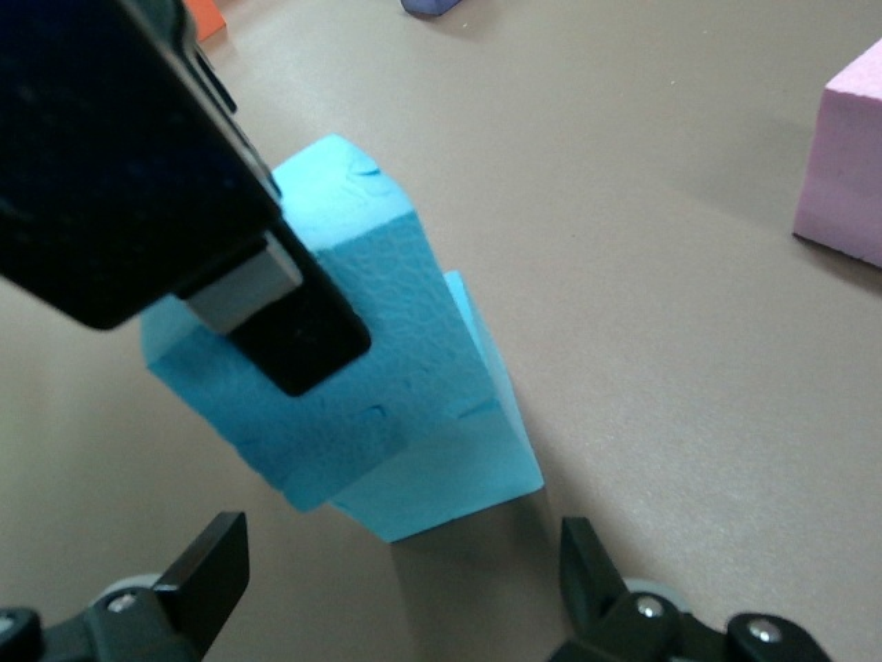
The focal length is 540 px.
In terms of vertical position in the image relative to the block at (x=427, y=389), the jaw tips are further down.
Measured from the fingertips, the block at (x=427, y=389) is 5.4cm away.
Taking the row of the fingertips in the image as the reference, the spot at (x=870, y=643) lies below it.
